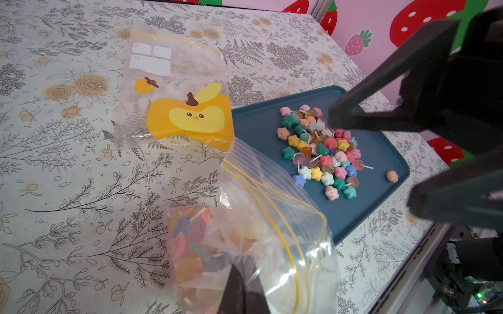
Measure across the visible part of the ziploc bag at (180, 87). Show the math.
Real size ≈ 17.5 cm
Edges: (121, 86), (226, 89)
Apparent size = sqrt((226 - 121)^2 + (89 - 86)^2) = 105 px
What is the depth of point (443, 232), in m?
0.354
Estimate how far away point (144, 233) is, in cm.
21.3
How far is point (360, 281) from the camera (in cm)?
26.1
